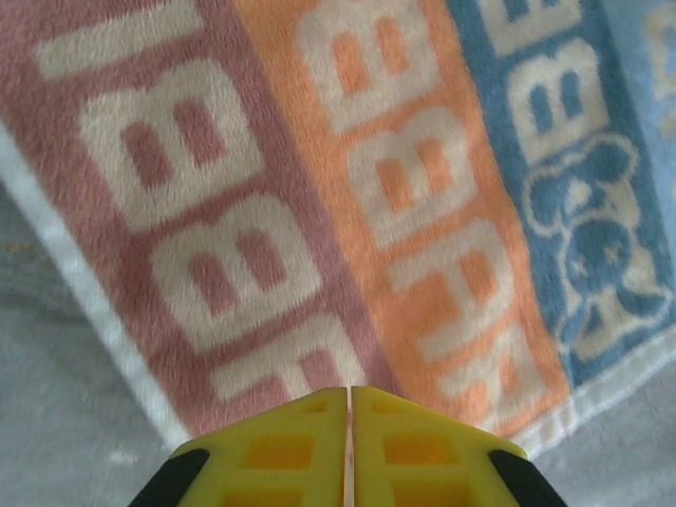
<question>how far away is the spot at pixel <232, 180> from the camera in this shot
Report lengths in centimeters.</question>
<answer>12.0 cm</answer>
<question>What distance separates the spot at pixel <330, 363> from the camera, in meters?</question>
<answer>0.133 m</answer>
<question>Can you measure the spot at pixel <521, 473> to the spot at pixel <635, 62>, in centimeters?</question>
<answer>16.1 cm</answer>
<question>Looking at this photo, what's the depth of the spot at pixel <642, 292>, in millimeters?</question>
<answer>168 mm</answer>
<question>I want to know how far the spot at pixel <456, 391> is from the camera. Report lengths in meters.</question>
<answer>0.144 m</answer>
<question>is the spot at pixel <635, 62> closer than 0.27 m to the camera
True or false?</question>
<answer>true</answer>
